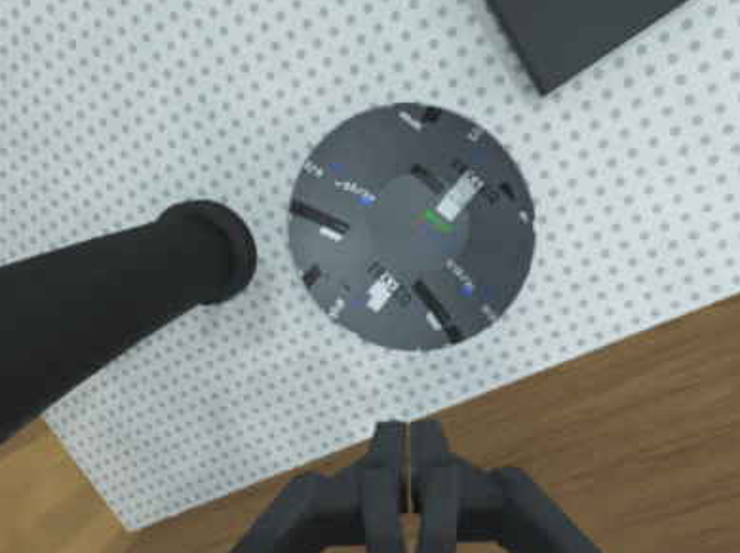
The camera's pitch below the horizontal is 69 deg.
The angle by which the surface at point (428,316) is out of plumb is 44 deg.
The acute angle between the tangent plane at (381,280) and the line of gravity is 48 deg.
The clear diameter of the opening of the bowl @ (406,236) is 17.2cm.
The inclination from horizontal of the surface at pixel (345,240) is 43 deg.
